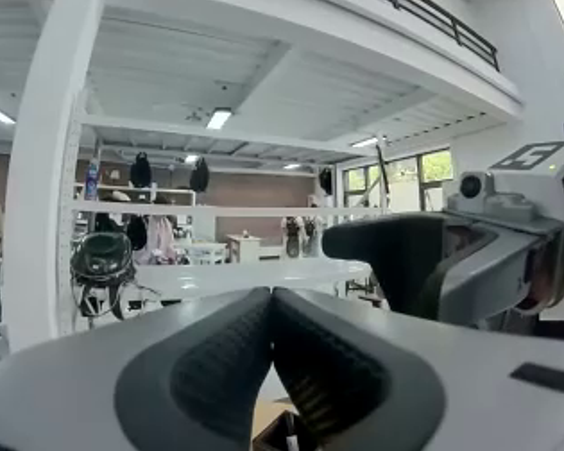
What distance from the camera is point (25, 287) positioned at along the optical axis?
946 mm

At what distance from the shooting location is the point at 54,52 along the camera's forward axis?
86.5 centimetres

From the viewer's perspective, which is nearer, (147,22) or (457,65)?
(147,22)

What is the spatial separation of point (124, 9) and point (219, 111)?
1.51 meters

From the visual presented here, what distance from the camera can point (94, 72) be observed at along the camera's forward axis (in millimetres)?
2226

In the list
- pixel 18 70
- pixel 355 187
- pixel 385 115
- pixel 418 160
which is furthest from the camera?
pixel 355 187

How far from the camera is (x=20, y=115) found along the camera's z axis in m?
0.85

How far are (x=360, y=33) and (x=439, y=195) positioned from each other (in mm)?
4363

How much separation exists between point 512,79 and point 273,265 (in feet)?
15.41

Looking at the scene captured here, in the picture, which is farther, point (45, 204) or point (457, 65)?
point (457, 65)

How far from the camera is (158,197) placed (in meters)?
5.78

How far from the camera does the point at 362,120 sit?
3901mm

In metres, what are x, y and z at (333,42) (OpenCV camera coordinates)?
(0.399, -1.299, 1.639)

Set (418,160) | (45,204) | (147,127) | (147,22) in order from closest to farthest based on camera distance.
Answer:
(45,204), (147,127), (147,22), (418,160)

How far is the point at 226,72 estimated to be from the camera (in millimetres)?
2442

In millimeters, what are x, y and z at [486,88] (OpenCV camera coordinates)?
(2546, -1512, 2600)

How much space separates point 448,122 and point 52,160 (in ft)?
17.88

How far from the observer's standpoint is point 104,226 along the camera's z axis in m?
1.68

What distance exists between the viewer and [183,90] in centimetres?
280.1

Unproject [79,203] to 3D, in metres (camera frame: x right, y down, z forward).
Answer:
(-0.945, -0.060, 1.096)

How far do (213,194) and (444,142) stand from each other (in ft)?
15.85

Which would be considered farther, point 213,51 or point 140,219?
point 213,51

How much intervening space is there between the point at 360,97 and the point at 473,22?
2913mm
